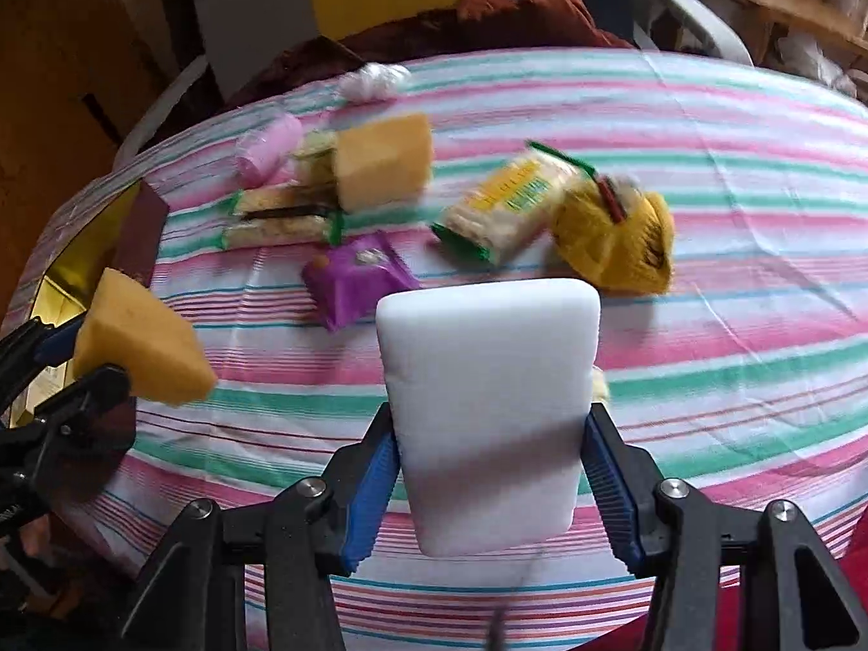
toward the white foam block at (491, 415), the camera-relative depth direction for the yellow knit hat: closer
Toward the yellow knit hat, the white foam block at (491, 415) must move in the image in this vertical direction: up.
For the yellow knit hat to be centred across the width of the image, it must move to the left.
